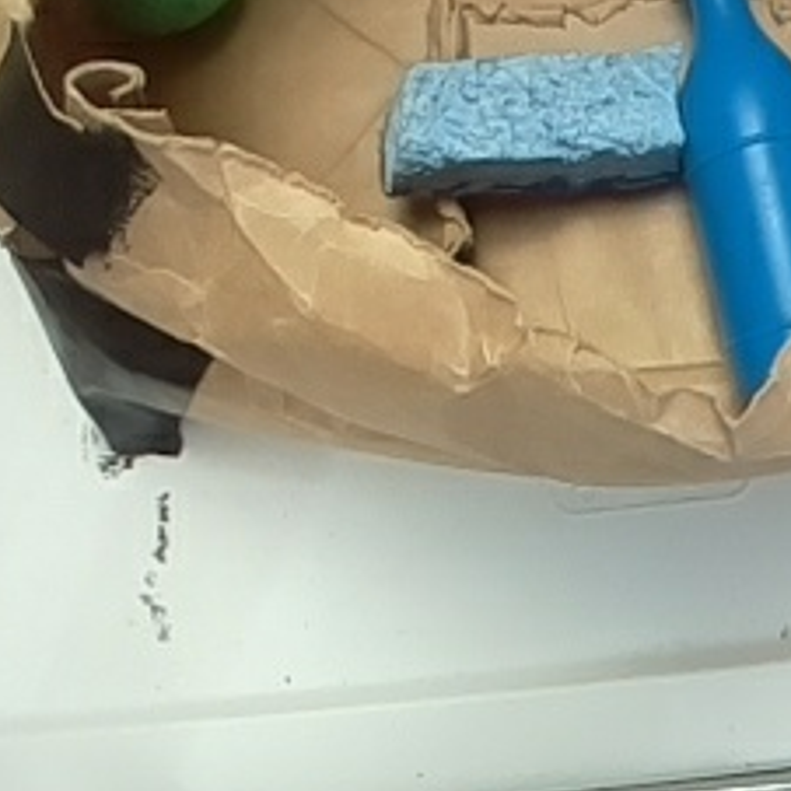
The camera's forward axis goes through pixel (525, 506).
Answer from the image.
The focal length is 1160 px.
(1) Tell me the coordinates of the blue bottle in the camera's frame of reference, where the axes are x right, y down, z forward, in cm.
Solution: [5.1, -7.2, 25.5]
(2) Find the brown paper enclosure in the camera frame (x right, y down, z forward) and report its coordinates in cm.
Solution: [-2.7, -2.5, 16.4]
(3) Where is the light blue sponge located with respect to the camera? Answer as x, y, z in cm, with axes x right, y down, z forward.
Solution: [0.3, -8.4, 25.2]
